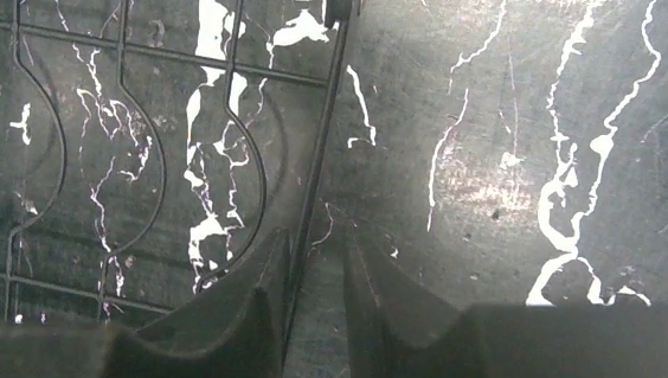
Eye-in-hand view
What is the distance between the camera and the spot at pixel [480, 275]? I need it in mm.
Depth: 200 mm.
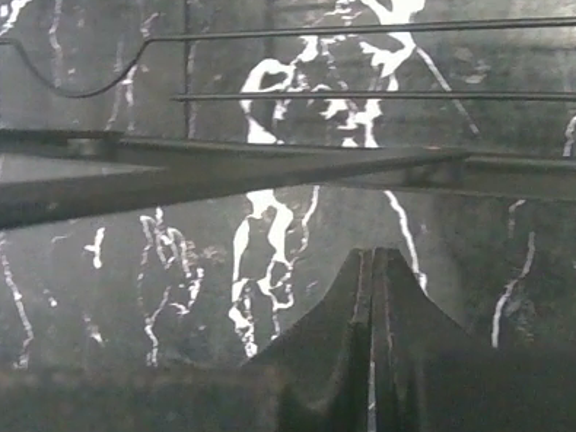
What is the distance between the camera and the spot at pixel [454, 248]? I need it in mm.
Depth: 181 mm.
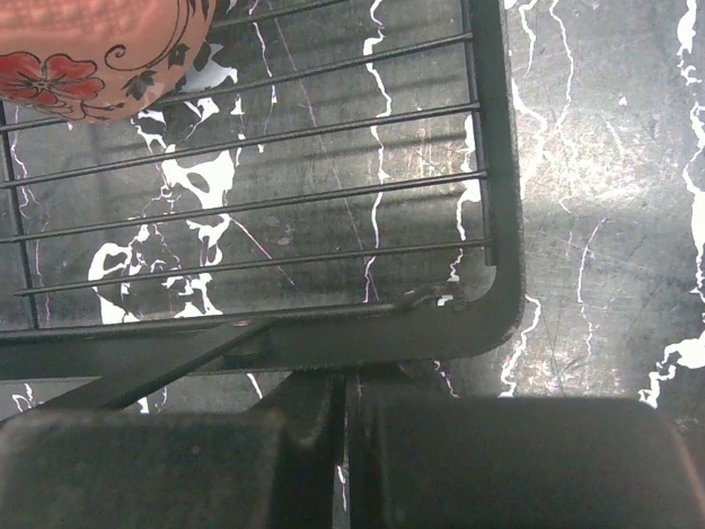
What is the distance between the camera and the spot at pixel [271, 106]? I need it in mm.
Depth: 163 mm.
